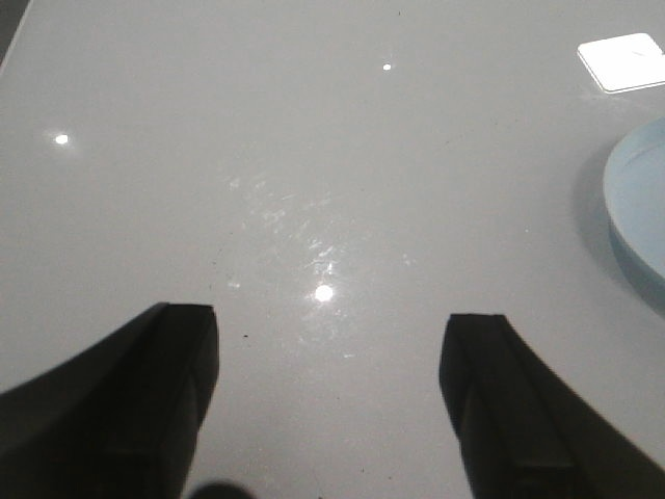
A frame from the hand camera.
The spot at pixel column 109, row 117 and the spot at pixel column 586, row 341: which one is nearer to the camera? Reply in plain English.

Measured from the camera, the closer of the spot at pixel column 109, row 117 and the spot at pixel column 586, row 341 is the spot at pixel column 586, row 341.

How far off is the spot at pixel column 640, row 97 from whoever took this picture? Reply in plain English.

The camera is separated from the spot at pixel column 640, row 97 by 436 mm.

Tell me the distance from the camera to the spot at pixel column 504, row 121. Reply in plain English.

The camera is separated from the spot at pixel column 504, row 121 by 443 mm.

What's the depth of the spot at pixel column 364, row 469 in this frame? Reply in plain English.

From where the picture was taken, the spot at pixel column 364, row 469 is about 294 mm away.

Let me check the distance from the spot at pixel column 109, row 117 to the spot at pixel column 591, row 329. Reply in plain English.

The direct distance between the spot at pixel column 109, row 117 and the spot at pixel column 591, row 329 works out to 474 mm.

